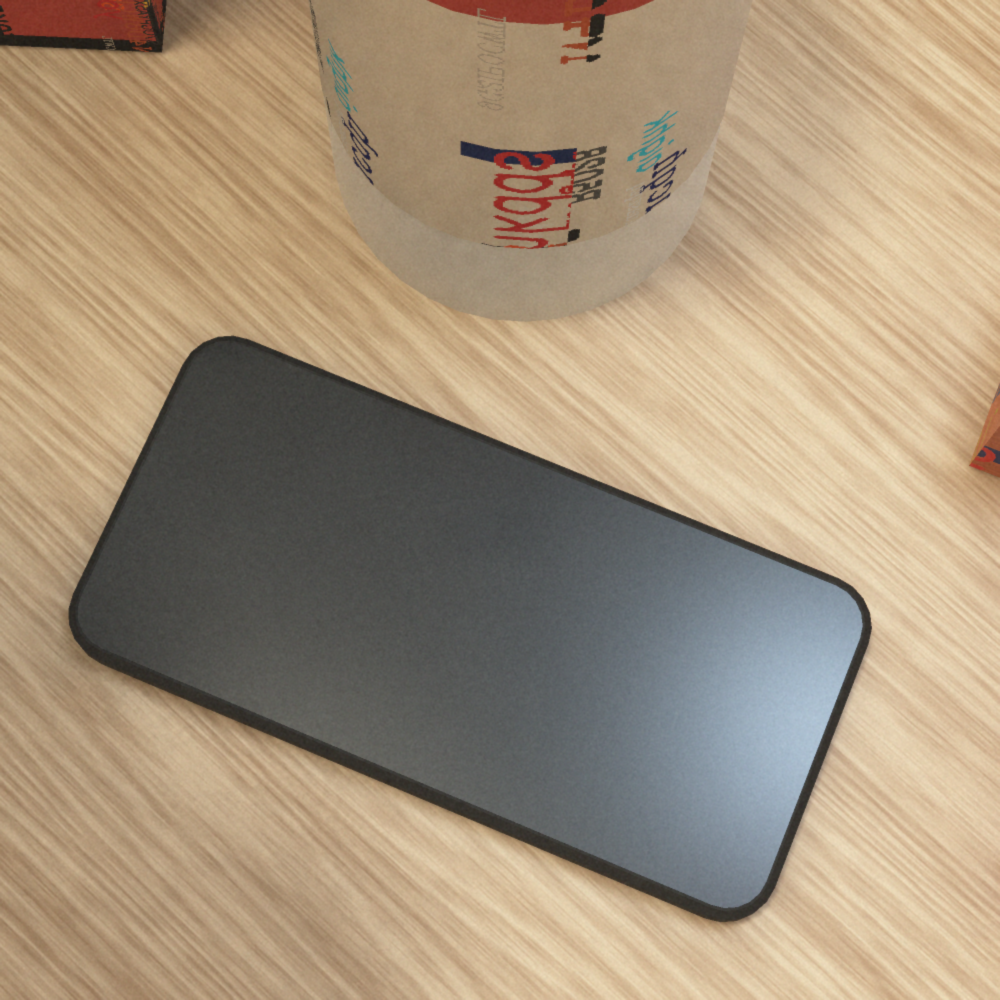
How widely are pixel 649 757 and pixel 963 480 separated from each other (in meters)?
0.084

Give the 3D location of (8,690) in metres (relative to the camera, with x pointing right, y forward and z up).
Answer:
(-0.093, 0.430, -0.036)

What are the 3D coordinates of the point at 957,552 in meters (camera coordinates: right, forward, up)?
(0.088, 0.438, -0.010)

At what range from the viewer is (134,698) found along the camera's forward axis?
0.430m

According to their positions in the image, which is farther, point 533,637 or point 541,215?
point 533,637

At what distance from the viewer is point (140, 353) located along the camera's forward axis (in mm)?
447

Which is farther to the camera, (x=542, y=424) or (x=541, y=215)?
(x=542, y=424)

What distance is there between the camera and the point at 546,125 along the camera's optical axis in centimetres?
35.9

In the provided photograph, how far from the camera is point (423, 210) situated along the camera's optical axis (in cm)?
40.6

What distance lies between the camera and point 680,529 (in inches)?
16.95

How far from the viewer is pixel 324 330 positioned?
44.9 centimetres

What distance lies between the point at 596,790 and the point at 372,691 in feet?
0.148

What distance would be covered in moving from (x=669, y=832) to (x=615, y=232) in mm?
110

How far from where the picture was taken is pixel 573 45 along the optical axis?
33.2 centimetres

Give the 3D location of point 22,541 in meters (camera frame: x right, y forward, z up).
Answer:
(-0.091, 0.437, -0.008)

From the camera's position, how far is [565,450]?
1.453 feet

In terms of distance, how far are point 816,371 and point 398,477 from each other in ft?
0.280

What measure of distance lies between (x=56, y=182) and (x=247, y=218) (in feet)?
0.128

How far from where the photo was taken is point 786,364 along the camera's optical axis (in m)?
0.448

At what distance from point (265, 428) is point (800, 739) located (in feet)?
0.382
